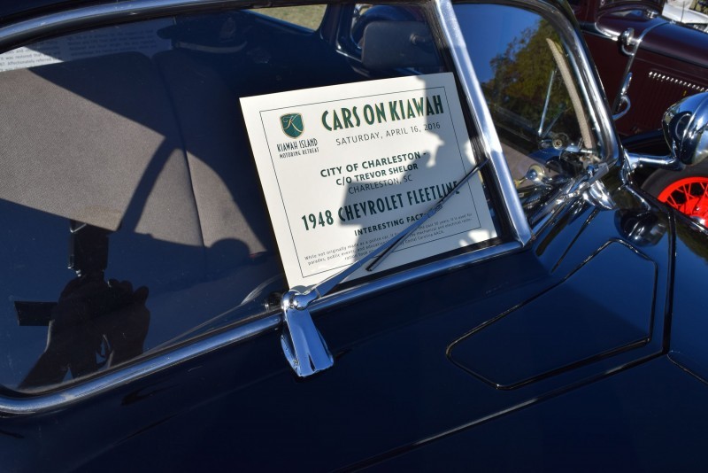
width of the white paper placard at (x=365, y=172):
0.25 m.
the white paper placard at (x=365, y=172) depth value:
1.14 m.
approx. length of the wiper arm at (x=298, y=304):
0.28 m.
